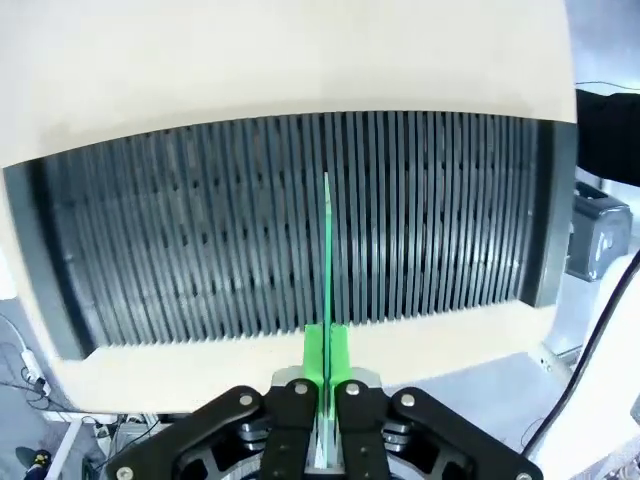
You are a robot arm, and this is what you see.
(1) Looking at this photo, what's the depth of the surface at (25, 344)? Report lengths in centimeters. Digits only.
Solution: 122.8
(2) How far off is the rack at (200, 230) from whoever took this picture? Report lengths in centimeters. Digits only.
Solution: 25.9
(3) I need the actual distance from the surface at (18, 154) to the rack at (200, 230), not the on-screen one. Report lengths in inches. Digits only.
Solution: 7.8
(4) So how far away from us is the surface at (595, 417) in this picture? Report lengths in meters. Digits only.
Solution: 0.503
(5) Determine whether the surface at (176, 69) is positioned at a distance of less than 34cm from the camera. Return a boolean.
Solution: True
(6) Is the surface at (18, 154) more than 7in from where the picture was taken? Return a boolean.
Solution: True
